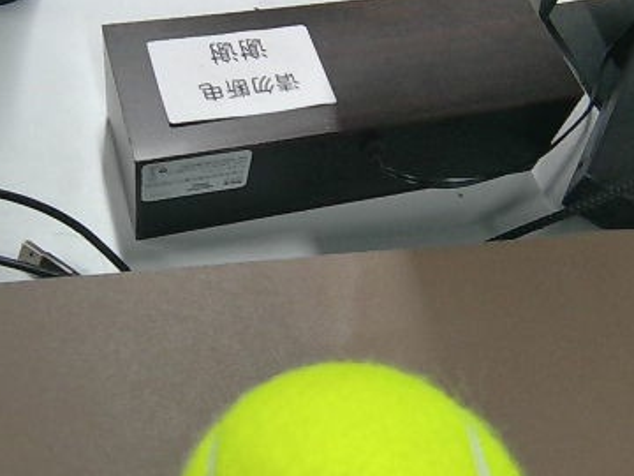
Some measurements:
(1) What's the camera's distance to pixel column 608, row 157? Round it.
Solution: 43 centimetres
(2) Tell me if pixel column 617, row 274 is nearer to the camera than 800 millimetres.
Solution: yes
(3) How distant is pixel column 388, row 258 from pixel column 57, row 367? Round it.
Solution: 13 centimetres
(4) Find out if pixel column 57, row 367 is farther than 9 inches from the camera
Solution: yes
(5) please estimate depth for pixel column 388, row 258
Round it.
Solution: 33 centimetres
